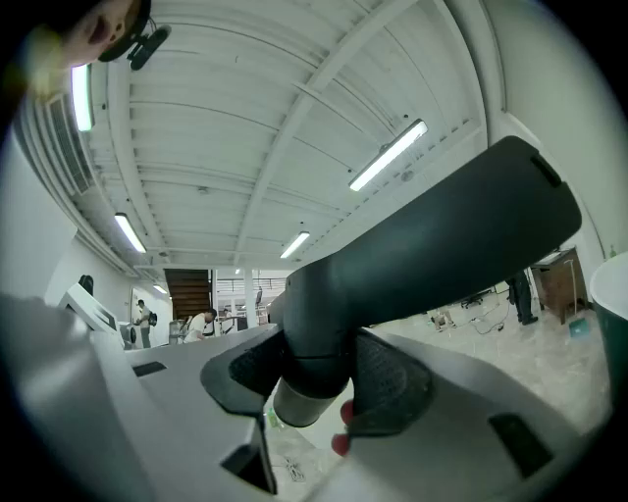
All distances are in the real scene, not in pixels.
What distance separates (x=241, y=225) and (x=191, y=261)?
6.387 ft

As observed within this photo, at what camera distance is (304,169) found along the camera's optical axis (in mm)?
1805

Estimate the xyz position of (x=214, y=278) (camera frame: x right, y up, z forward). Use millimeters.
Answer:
(-2889, -768, 3609)

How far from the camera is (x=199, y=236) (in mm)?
2474

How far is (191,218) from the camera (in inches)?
78.71

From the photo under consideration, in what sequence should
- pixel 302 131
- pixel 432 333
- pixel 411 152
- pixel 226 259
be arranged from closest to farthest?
pixel 302 131, pixel 411 152, pixel 432 333, pixel 226 259

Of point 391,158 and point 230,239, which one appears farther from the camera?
point 230,239

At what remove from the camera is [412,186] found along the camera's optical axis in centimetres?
256.2

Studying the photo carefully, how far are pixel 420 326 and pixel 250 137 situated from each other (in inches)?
206.26

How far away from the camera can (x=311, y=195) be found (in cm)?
230.6

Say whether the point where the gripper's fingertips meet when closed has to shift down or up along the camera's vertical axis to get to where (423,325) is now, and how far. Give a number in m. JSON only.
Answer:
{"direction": "down", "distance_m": 2.007}

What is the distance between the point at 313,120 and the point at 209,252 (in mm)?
3484

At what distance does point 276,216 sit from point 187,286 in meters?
3.500

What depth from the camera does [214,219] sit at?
2197 mm

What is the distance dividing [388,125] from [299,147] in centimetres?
111.9

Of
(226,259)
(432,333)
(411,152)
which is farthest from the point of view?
(226,259)

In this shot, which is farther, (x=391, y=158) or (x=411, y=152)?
(x=411, y=152)

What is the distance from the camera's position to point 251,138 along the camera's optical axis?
1.266 meters

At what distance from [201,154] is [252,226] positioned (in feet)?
5.227

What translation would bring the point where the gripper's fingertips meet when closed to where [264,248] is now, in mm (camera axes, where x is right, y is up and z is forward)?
(-1339, 129, 3499)

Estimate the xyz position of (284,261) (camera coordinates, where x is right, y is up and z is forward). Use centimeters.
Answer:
(-106.3, -30.9, 458.8)

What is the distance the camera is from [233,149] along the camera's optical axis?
1.308 metres

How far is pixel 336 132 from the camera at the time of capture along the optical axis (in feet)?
4.617

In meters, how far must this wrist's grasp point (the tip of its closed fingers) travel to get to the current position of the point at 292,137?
1.838

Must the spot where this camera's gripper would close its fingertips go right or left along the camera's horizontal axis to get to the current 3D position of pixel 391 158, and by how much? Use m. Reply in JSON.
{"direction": "right", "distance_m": 0.876}

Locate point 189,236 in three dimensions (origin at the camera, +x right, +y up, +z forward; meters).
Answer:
(-2.523, 0.292, 2.375)

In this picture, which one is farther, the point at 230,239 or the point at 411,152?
the point at 230,239
